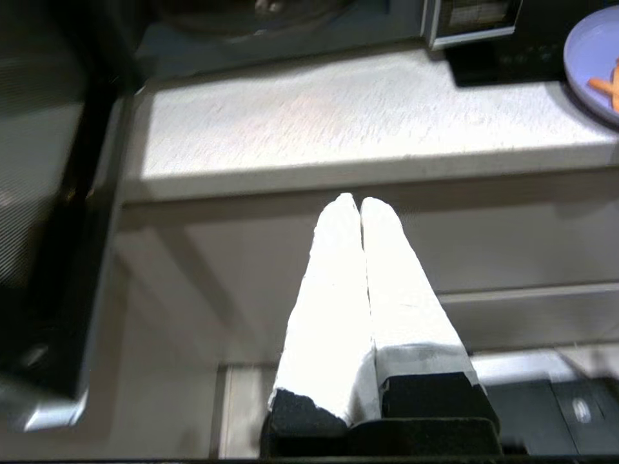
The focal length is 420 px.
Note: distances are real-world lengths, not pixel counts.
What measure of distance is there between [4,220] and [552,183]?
558 millimetres

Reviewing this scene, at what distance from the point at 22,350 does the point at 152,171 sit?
0.757 feet

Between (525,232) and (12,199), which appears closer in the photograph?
(12,199)

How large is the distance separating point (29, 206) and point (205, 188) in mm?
182

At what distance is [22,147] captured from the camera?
14.84 inches

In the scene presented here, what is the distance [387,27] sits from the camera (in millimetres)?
508

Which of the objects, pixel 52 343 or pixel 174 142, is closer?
pixel 52 343

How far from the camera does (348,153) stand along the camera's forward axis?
464 mm

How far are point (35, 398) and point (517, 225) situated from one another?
0.559 m

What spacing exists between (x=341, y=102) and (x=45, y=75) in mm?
312

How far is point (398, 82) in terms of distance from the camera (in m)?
0.516

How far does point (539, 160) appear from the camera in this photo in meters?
0.452

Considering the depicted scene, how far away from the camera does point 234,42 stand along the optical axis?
0.513 m

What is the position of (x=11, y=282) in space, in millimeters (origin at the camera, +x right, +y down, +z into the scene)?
(-243, 41, 342)

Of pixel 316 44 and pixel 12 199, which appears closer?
pixel 12 199

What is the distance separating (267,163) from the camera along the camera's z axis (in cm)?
47.0

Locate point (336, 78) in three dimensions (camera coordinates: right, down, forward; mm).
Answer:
(35, -194, 530)

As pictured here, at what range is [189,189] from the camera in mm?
506

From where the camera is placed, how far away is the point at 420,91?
503mm

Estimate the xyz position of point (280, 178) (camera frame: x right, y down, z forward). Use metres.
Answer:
(-0.032, -0.062, 0.485)
